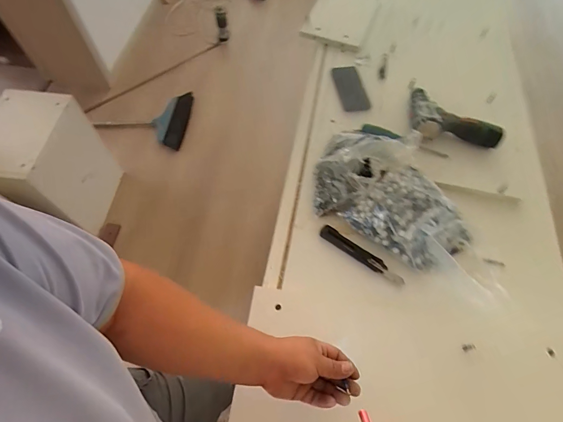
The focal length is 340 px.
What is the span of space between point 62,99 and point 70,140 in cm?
17.8

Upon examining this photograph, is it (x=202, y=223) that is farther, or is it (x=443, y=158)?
(x=202, y=223)

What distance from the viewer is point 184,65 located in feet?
7.385

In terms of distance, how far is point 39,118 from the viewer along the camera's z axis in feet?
4.537

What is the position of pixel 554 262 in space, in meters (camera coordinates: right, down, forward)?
(0.609, 0.115, 0.755)

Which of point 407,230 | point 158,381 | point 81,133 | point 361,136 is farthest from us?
point 81,133

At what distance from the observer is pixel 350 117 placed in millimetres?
919

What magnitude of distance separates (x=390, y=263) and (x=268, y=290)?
255 millimetres

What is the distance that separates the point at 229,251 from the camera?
217.6 centimetres

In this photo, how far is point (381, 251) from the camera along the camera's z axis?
69.8 cm

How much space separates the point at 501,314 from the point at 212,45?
2.141 metres

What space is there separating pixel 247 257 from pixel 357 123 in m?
1.446

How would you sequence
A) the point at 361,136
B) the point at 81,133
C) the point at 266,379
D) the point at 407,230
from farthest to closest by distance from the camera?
1. the point at 81,133
2. the point at 361,136
3. the point at 407,230
4. the point at 266,379

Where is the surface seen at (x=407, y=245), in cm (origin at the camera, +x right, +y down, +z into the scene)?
(25.0, 6.9, 66.9)

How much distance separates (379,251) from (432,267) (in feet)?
0.343

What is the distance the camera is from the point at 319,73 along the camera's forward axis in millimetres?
1028

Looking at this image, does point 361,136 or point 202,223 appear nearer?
point 361,136

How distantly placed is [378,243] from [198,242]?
1.536 metres

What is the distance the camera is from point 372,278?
0.670 metres

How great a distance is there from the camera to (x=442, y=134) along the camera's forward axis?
2.697ft

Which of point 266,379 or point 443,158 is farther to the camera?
point 443,158

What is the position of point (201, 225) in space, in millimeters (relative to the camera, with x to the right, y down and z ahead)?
(-492, 86, 2068)

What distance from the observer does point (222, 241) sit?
2.152 m
